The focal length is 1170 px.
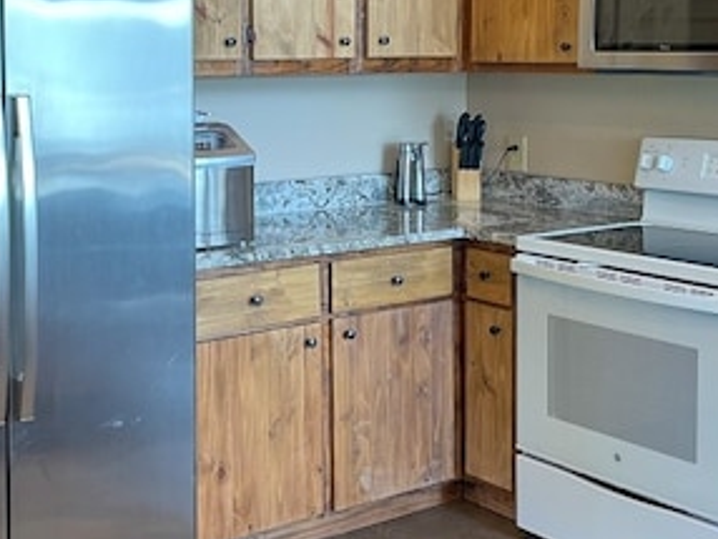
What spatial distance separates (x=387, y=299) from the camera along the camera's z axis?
3577mm

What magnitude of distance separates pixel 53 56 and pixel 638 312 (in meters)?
1.67

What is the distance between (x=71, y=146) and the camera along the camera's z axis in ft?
8.46

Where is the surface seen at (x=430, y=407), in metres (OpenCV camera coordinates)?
(0.22, 0.42, 3.75)

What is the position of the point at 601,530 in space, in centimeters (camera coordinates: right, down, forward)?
(66, 71, 340)

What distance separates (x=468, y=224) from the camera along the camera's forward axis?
378cm

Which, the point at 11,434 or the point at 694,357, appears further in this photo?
the point at 694,357

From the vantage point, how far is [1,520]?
2.63 metres

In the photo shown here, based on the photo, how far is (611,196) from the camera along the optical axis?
4031mm

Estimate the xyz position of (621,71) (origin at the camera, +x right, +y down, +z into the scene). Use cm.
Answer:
(79, -61, 361)

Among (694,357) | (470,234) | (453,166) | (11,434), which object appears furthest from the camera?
(453,166)

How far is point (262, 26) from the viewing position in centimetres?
348

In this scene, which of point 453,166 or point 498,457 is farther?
point 453,166

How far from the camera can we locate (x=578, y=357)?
11.1 feet

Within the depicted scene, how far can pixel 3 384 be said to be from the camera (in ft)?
8.38

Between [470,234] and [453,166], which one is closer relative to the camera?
[470,234]

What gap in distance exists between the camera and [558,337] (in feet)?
11.3

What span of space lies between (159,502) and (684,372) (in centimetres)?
137

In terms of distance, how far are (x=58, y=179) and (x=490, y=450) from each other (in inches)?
69.3

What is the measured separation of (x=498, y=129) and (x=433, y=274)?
3.11ft

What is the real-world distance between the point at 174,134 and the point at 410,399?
4.37 feet

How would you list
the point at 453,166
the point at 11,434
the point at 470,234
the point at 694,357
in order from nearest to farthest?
1. the point at 11,434
2. the point at 694,357
3. the point at 470,234
4. the point at 453,166

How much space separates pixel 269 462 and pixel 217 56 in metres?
1.18
